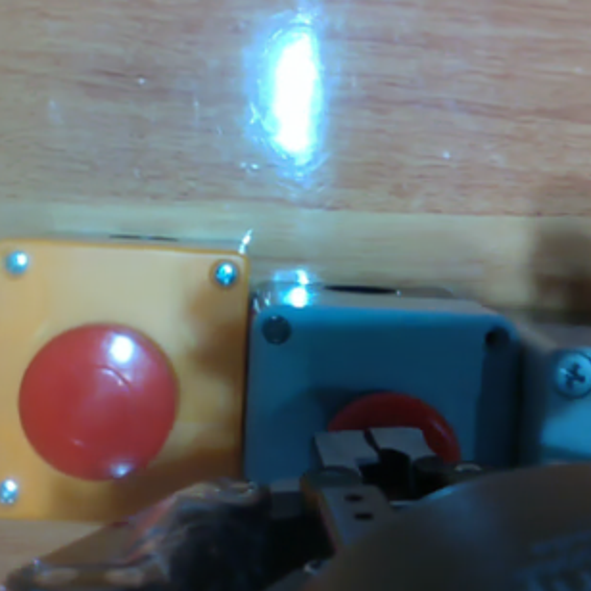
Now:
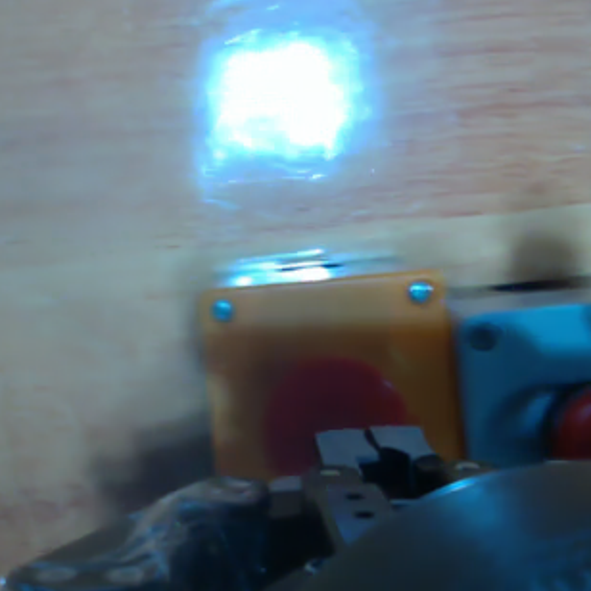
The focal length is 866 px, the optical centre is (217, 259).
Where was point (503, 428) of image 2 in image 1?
[286, 428]
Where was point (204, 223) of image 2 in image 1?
[49, 176]
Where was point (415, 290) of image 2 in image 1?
[221, 271]
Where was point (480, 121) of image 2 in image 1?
[350, 112]
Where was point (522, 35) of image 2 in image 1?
[406, 28]
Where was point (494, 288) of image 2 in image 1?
[337, 288]
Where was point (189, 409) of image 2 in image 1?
hidden
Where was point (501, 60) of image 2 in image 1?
[380, 51]
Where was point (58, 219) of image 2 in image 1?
out of view
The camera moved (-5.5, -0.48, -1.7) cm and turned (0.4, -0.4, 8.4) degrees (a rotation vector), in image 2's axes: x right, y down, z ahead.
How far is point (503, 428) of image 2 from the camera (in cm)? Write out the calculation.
Same point in image 1: (286, 428)
Lens distortion: small
With the camera's turn undone = (286, 428) rotated by (-0.4, 0.4, -8.4) degrees = (317, 422)
Shift in x = 317 − 503 = -186 px
Pixels from centre = 317 − 217 = 100 px
Depth = (focal length × move right − pixels from centre × move ahead) ÷ shift = (866 × (-5.5) − 100 × (-1.7)) ÷ (-186) = (-4763 − (-170)) ÷ (-186) = -4593 ÷ (-186) = 24.7 cm
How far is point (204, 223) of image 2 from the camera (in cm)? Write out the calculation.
Same point in image 1: (49, 176)
Lens distortion: small
With the camera's turn undone = (49, 176) rotated by (-0.4, 0.4, -8.4) degrees = (45, 207)
Shift in x = 45 − 204 = -159 px
Pixels from centre = 45 − 217 = -172 px
Depth = (focal length × move right − pixels from centre × move ahead) ÷ shift = (866 × (-5.5) − (-172) × (-1.7)) ÷ (-159) = (-4763 − 292.4) ÷ (-159) = -5055.4 ÷ (-159) = 31.8 cm
